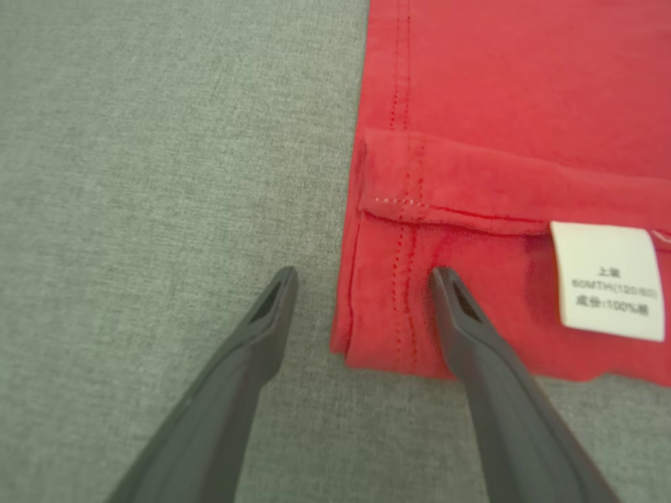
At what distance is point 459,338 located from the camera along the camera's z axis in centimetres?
7.8

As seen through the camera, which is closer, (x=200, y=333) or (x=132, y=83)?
(x=200, y=333)

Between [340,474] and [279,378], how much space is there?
0.028 metres

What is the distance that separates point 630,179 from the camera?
0.103 meters

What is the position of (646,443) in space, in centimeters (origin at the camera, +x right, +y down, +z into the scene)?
(8.3, 5.2, 8.2)

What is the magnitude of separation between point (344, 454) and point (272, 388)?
0.97 inches

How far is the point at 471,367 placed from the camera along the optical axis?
0.073m

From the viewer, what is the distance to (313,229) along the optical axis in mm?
103

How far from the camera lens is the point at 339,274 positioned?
98 millimetres

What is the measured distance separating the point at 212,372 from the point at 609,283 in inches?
3.78

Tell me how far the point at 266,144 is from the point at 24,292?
83 mm

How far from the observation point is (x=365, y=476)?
0.084m

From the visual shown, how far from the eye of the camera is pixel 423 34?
13.2 cm

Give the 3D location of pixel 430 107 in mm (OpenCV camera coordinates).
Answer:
(34, -52, 118)

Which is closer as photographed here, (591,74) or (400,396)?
(400,396)

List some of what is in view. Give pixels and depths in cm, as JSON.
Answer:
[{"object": "label", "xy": [609, 279], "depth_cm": 8.1}]

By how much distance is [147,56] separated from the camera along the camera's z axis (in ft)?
0.434
